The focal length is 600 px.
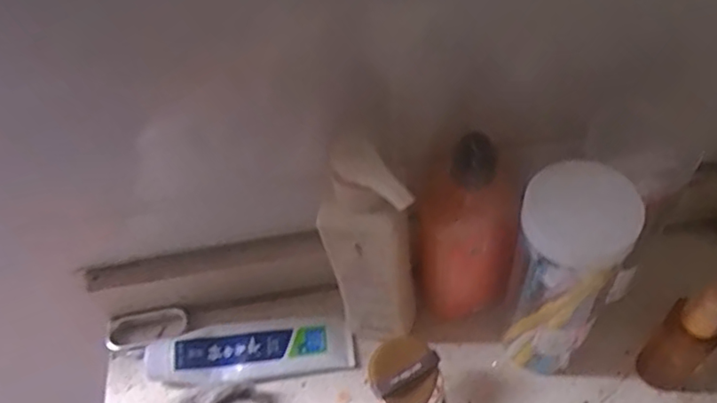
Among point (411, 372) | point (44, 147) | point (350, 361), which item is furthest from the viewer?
point (44, 147)

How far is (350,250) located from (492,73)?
23.3 cm

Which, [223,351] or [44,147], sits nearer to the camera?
[223,351]

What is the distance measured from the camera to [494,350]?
509mm

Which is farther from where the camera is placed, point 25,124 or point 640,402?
point 25,124

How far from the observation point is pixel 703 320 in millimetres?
388

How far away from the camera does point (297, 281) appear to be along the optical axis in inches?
21.32

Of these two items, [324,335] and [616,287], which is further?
[324,335]

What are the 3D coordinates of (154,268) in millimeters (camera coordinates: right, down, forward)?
(-169, 56, 515)

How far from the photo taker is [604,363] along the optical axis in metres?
0.495

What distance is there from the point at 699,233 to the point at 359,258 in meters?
0.342

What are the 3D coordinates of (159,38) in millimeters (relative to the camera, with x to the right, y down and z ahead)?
(-163, -134, 506)

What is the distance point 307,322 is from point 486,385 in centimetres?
16.3

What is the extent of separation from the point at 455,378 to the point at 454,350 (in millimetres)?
24

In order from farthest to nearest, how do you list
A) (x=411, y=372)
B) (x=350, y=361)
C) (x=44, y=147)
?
(x=44, y=147) → (x=350, y=361) → (x=411, y=372)

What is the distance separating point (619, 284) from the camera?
1.549ft

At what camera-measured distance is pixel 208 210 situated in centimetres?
86.1

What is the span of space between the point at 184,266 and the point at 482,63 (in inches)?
12.29

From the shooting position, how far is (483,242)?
42.5cm

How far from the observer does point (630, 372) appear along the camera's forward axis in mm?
487

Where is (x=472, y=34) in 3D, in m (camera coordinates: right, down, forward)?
(0.099, -0.144, 0.514)

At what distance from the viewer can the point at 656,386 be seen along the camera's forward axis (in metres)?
0.472

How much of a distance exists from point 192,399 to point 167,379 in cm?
5.1
